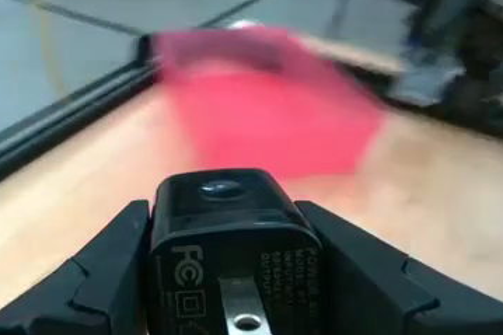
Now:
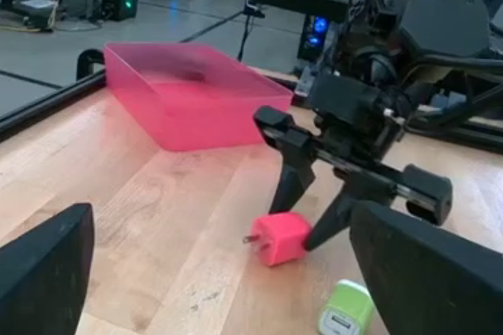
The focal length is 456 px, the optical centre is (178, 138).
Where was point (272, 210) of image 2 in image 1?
hidden
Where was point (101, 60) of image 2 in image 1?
[157, 50]
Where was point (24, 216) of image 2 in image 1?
[25, 286]
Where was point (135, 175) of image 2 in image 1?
hidden
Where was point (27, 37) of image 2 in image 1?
out of view
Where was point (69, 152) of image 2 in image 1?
[99, 183]
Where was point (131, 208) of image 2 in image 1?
hidden
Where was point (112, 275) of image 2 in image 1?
out of view
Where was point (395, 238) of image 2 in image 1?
on the gripper
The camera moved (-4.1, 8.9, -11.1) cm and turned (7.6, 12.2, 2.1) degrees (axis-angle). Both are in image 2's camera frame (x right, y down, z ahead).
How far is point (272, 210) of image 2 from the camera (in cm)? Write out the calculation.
Match in image 1: hidden, so can't triangulate
Depth by eye: about 40.5 cm
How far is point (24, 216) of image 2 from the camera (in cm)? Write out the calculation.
Match in image 1: (25, 286)
Lens distortion: small
Corrected for the turn = (25, 286) rotated by (-7.6, -12.2, -2.1) degrees = (-99, 385)
Parallax in y = 385 - 216 = 169 px
Pixels from centre = 385 - 138 = 247 px
Depth = (focal length * move down - pixels from centre * move ahead) / parallax = (456 * 8.9 - 247 * (-11.1)) / 169 = (4058.4 - (-2741.7)) / 169 = 6800.1 / 169 = 40.2 cm
